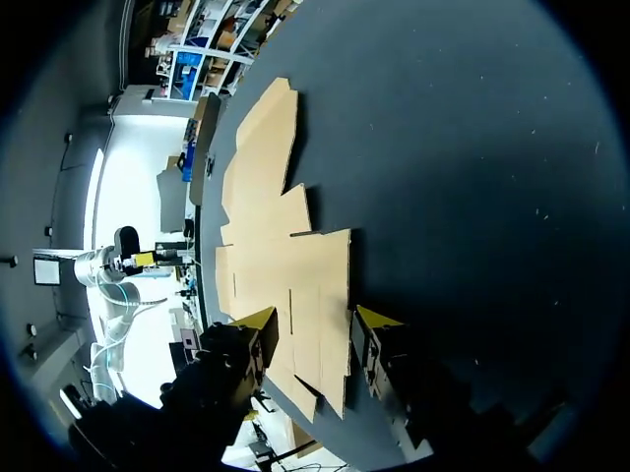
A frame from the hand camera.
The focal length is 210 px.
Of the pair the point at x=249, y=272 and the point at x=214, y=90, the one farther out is the point at x=214, y=90.
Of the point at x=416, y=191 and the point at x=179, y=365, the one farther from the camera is the point at x=179, y=365.
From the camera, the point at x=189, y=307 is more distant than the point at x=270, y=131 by 150.9 centimeters.
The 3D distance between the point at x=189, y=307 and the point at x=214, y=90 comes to 315.1 centimeters.
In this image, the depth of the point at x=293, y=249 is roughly 17.5 centimeters.
